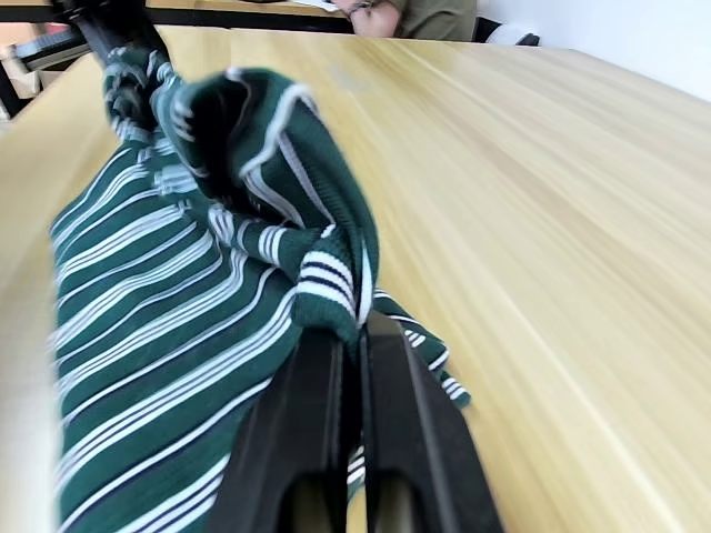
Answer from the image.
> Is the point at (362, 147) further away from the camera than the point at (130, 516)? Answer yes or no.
Yes
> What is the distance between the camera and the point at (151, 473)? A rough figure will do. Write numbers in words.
Five inches
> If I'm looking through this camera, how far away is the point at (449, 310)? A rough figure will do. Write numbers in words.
Eight inches
